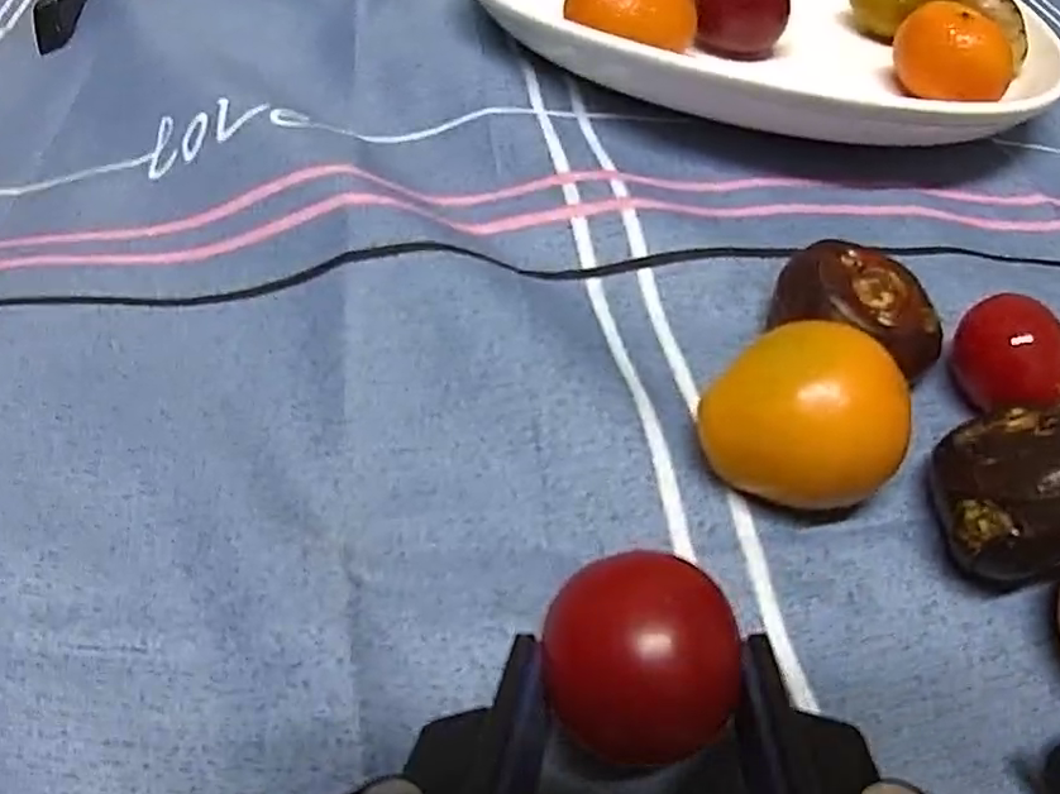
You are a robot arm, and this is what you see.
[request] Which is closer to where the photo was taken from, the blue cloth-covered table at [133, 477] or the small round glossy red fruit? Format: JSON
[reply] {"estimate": "small round glossy red fruit"}
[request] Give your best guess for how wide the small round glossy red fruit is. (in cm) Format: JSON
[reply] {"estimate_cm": 2.9}
